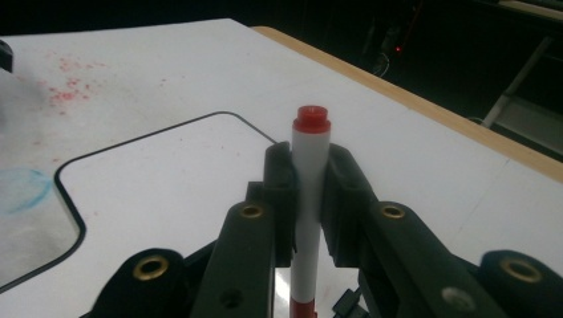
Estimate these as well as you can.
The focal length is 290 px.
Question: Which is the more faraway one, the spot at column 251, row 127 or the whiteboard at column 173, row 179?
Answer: spot at column 251, row 127

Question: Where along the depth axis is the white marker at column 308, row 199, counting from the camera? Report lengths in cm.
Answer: 9.3

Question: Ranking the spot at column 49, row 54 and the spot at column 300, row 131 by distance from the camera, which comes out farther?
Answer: spot at column 49, row 54

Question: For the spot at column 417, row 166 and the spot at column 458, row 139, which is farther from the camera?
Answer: spot at column 458, row 139

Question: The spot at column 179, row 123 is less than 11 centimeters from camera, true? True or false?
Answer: False.

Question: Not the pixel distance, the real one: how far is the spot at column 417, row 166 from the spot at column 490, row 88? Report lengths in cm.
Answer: 143.9

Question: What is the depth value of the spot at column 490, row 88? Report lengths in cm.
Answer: 136.9

